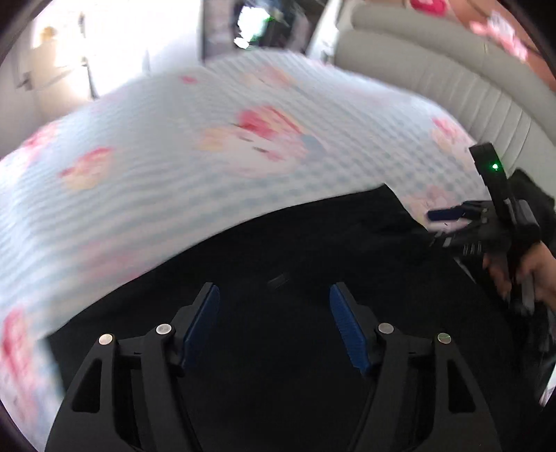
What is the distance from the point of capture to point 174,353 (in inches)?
2.36

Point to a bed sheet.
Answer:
(173,156)

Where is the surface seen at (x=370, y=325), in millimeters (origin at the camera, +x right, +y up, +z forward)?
(38, -37, 73)

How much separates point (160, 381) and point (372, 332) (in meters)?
0.075

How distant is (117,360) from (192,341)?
0.032 meters

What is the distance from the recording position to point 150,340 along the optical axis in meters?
0.060

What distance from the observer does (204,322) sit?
0.085m

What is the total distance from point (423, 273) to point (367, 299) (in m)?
0.089

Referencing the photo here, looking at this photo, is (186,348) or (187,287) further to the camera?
(187,287)

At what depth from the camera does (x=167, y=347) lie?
6.1 centimetres

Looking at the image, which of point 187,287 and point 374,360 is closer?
point 374,360

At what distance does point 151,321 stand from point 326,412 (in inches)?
6.71

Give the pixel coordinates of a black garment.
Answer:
[312,243]

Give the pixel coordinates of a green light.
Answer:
[495,167]

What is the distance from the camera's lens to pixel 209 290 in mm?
99

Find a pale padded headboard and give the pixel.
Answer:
(451, 70)

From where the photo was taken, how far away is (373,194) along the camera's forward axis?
27.1cm

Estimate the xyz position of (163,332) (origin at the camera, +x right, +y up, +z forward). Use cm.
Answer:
(-4.1, -3.8, 6.5)

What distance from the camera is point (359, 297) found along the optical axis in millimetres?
192

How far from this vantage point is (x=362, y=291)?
0.196 m
